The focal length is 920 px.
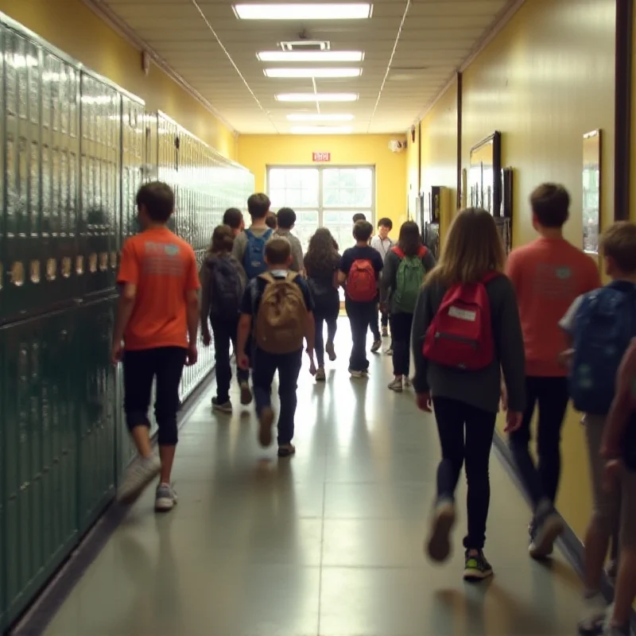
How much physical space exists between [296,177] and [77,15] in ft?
38.6

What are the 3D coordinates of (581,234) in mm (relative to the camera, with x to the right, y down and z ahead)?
(1285, -409, 4488)

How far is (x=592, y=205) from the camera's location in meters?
4.14

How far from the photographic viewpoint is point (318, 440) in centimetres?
630

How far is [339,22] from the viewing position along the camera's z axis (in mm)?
7340

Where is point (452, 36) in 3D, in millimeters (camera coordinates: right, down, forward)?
(1144, -2386, 7812)

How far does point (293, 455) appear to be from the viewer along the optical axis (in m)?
5.86

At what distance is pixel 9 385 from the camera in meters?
3.15

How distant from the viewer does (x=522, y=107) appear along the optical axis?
6.00m

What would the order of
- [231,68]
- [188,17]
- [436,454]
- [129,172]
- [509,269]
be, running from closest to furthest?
1. [509,269]
2. [129,172]
3. [436,454]
4. [188,17]
5. [231,68]

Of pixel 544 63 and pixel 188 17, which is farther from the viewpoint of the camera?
pixel 188 17

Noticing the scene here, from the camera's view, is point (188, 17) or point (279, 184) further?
point (279, 184)

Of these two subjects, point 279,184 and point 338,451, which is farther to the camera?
point 279,184

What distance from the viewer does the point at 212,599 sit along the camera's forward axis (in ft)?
11.7

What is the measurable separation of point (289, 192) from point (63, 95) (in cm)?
1425

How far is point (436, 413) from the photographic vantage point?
12.0ft

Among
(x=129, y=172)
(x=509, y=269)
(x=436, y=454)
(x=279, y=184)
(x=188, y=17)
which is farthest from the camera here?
(x=279, y=184)

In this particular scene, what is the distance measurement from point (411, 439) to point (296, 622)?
3.11 m

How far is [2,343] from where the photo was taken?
3.06 m

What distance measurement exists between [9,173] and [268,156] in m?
14.6

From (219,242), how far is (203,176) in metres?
1.93

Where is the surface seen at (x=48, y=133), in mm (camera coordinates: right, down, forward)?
(-1026, -702, 3510)

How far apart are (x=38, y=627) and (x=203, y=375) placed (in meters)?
5.28
